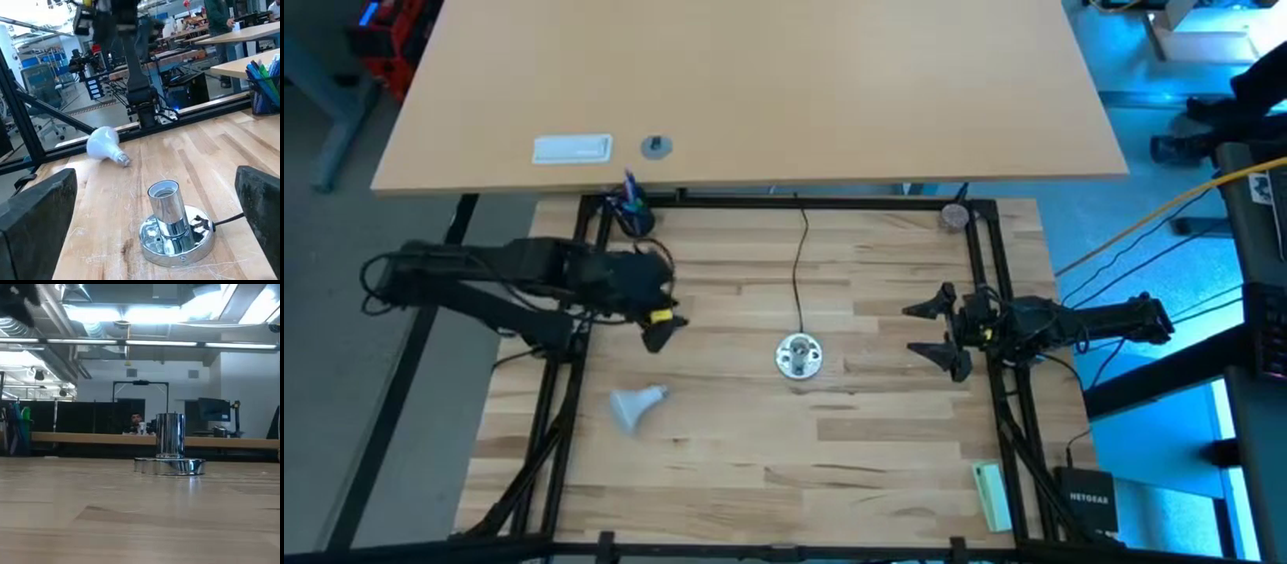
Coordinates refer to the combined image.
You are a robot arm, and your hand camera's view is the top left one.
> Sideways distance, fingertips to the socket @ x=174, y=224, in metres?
It's 0.035 metres to the right.
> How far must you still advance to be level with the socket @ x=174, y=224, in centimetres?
Still 15.2 centimetres.
